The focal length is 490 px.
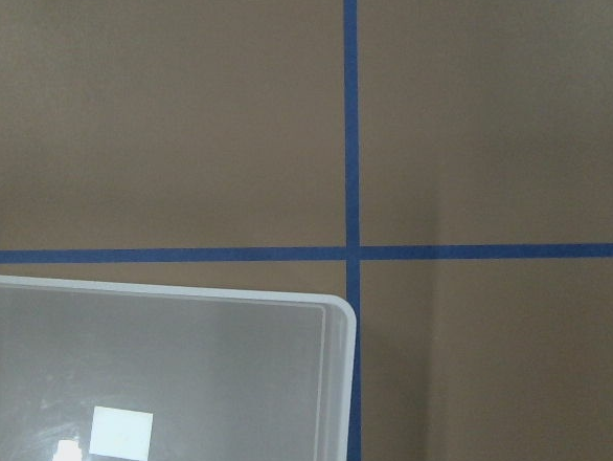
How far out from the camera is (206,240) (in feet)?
1.221

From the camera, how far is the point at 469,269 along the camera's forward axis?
363 mm

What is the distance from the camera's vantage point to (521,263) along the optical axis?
1.186 ft

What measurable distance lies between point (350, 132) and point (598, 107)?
18.5 centimetres

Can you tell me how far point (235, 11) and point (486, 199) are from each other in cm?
24.3

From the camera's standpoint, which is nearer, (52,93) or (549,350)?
(549,350)

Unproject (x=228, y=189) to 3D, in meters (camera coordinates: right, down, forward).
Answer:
(-0.060, -0.032, 0.374)

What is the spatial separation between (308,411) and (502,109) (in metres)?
0.268

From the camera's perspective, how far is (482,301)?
0.361m

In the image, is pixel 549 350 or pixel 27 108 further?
pixel 27 108

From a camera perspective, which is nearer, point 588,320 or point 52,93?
point 588,320

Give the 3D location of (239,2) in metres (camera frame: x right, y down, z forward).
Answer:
(-0.053, -0.179, 0.384)

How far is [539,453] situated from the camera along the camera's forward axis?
35.2cm

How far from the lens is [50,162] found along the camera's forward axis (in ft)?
1.252

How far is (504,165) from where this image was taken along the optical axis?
36.7cm

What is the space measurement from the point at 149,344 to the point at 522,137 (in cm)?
32.2

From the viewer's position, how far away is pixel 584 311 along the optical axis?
1.172ft

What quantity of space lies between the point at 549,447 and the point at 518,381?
0.169ft

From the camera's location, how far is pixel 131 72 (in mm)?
384

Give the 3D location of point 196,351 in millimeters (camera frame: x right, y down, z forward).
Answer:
(-83, 91, 366)

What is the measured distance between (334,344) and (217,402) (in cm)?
9.8
